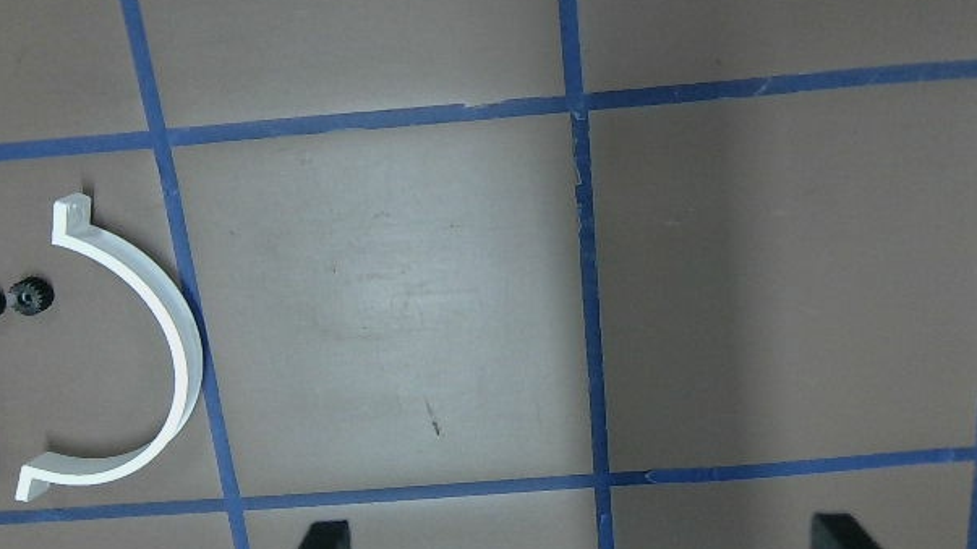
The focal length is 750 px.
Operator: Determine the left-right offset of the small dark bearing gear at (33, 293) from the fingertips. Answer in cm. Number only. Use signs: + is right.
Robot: -30.4
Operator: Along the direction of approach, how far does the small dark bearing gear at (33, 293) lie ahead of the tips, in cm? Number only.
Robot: 28.8
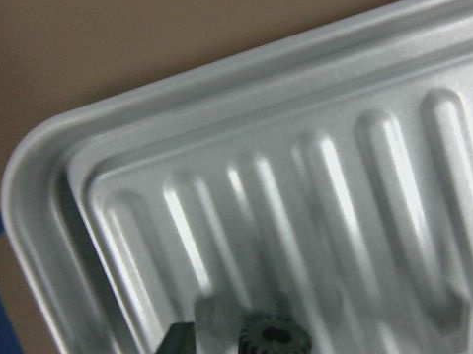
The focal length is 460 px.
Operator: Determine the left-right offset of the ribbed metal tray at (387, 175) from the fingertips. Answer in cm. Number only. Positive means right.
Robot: 1.5
